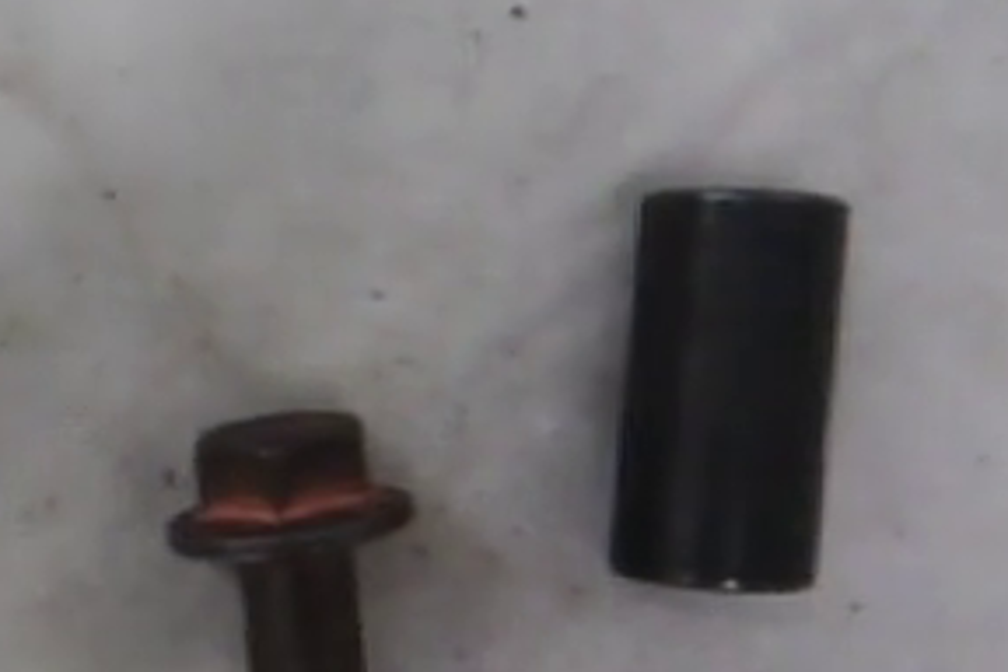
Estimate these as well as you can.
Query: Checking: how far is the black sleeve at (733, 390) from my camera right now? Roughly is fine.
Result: 15 centimeters
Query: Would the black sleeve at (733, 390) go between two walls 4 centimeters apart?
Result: Yes
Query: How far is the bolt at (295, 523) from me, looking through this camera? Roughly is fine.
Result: 14 centimeters
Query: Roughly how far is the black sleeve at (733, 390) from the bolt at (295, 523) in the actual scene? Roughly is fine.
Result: 4 centimeters
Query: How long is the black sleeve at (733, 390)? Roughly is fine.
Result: 3 centimeters
